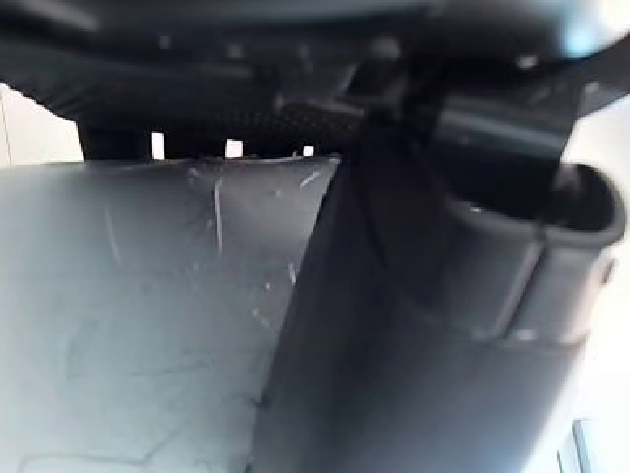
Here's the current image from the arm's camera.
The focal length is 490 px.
the spot at pixel (x=379, y=78) further than 100 millimetres from cam
Return a boolean. False
the spot at pixel (x=161, y=230) further than 37 millimetres from cam
Return a boolean. True
the spot at pixel (x=496, y=107) further than 30 millimetres from cam
Return a boolean. True
the spot at pixel (x=17, y=379) further than 50 millimetres from cam
Return a boolean. True
the spot at pixel (x=538, y=446) further than 150 millimetres from cam
Return a boolean. False
the spot at pixel (x=413, y=101) further than 25 millimetres from cam
Return a boolean. True
Tell me the distance from the camera to the spot at pixel (x=595, y=2). No need to be exact. Write numbers in words. Fifty-two millimetres.
